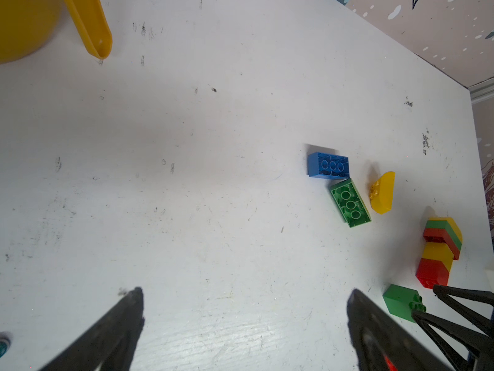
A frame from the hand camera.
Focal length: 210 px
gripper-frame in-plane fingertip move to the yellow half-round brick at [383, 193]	227 mm to the right; 81 mm down
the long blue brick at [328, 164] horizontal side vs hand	Right
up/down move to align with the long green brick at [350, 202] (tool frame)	82 mm down
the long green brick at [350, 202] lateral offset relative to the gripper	163 mm to the right
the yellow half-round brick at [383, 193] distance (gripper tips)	335 mm
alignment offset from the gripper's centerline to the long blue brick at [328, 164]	125 mm to the right; 28 mm down
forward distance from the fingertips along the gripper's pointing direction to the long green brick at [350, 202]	206 mm
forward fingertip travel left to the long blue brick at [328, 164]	220 mm
